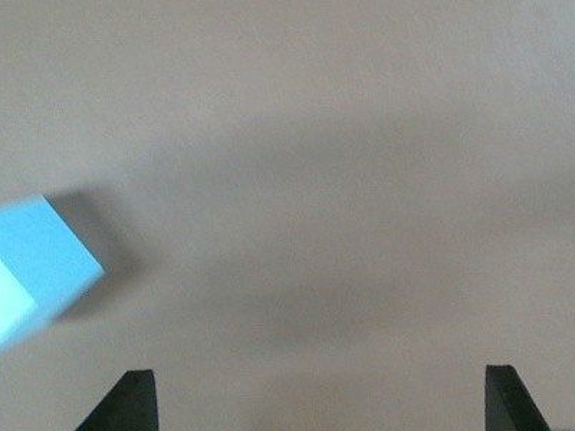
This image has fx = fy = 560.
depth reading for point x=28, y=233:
13.2 inches
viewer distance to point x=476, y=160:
11.2 inches
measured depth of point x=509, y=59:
10.5 inches
